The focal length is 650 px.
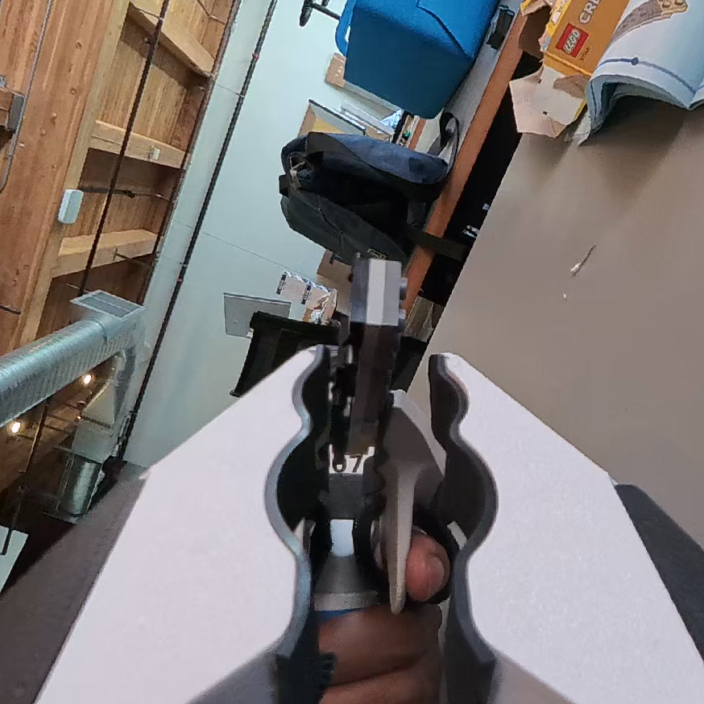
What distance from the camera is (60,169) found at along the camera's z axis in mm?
4858

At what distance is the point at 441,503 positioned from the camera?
10.9 cm

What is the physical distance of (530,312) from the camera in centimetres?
40.2

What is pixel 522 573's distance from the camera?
0.08m

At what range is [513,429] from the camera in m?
0.10

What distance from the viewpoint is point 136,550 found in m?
0.08
